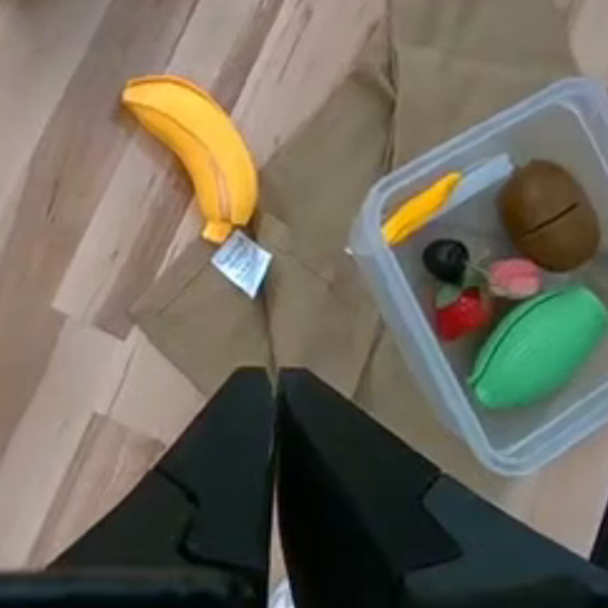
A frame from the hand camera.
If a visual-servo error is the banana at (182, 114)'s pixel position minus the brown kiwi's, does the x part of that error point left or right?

left

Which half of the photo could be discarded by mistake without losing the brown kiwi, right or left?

left

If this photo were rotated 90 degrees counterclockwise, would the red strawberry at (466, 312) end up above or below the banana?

above

